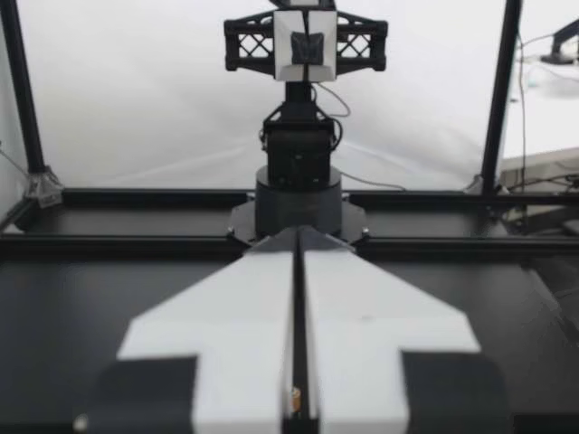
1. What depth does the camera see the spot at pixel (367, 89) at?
36.3 inches
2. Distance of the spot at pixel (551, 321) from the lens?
25.2 inches
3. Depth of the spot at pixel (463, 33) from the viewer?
34.6 inches
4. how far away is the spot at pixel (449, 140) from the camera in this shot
37.9 inches
